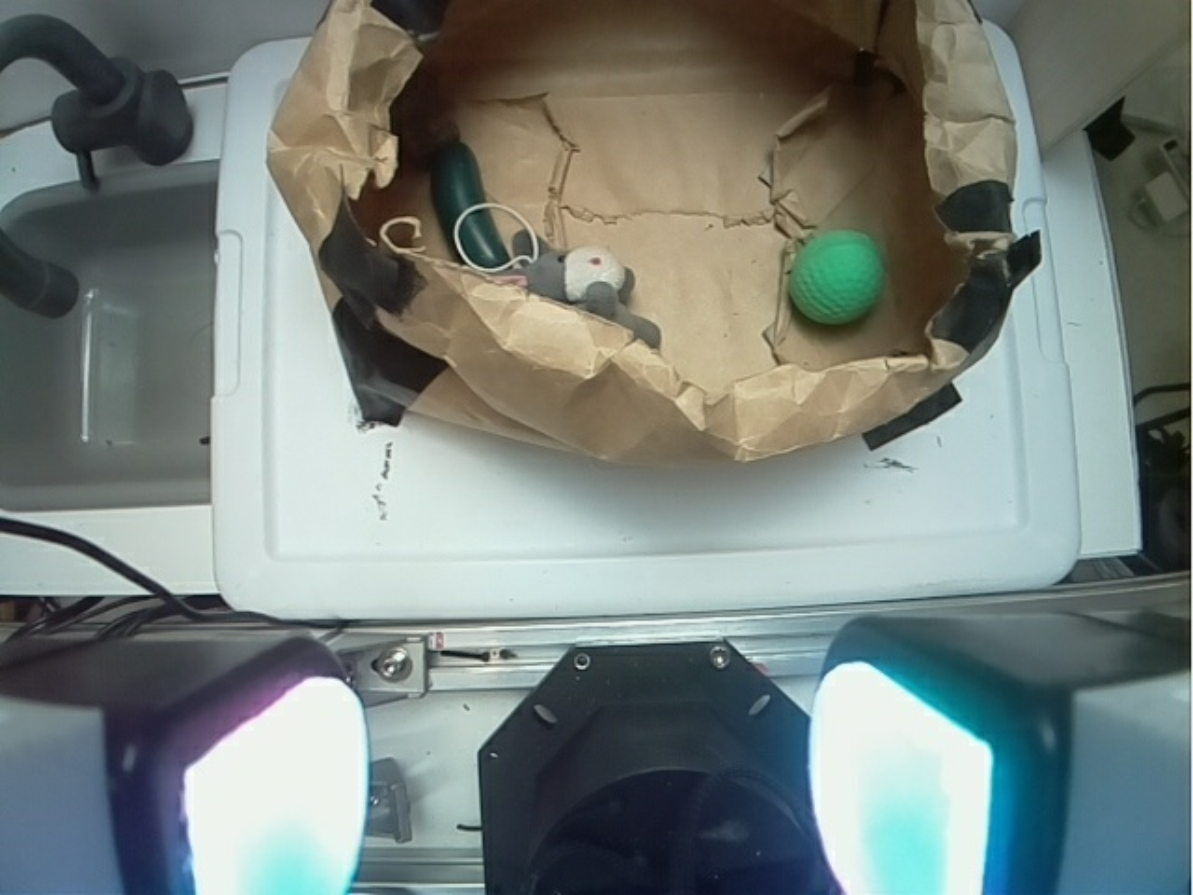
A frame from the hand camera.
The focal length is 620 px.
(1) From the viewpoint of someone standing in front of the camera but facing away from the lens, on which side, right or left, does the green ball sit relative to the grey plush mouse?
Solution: Right
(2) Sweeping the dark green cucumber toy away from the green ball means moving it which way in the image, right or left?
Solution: Left
